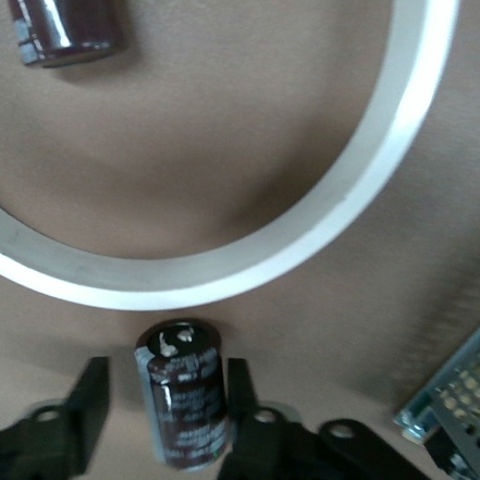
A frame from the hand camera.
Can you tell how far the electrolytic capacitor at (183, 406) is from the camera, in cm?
14.0 centimetres

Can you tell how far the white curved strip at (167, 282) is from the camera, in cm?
13.6 centimetres

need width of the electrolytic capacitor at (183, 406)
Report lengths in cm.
2.7 centimetres

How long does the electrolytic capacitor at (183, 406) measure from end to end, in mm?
53 millimetres

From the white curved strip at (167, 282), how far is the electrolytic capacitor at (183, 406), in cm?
4.2 centimetres

